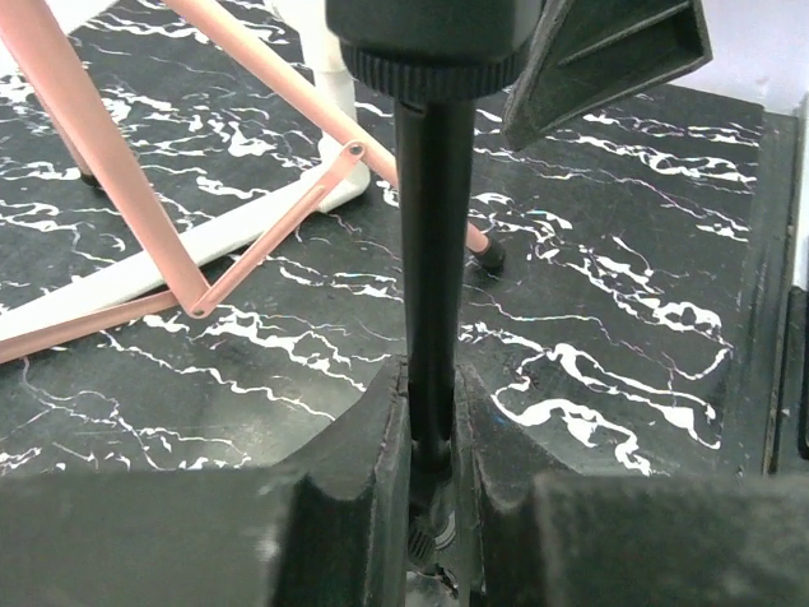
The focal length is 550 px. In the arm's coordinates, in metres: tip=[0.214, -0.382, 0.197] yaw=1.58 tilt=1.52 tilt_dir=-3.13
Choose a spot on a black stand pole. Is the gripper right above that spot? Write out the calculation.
Black stand pole: pixel (433, 125)
Spot straight below the gripper: (435, 541)
Offset right in the picture ≈ 0.001 m
Offset up in the picture ≈ -0.016 m (measured in the arm's xy plane; from this camera angle, the point appears above the landing spot)
Picture right, in the arm's axes = (cos(yaw), sin(yaw)) = (cos(1.58), sin(1.58)) = (-0.009, 1.000)
Picture up, in the arm's axes = (-sin(yaw), cos(yaw)) = (-1.000, -0.009)
Move = offset right × picture right + offset up × picture up = 0.001 × (-0.009, 1.000) + (-0.016) × (-1.000, -0.009) = (0.016, 0.001) m
Goal = tip + move = (0.214, -0.382) + (0.016, 0.001) = (0.230, -0.381) m
Distance to move = √(0.016² + 0.001²) = 0.016 m
Lined up (within 0.02 m)? 0.016 < 0.02, so yes
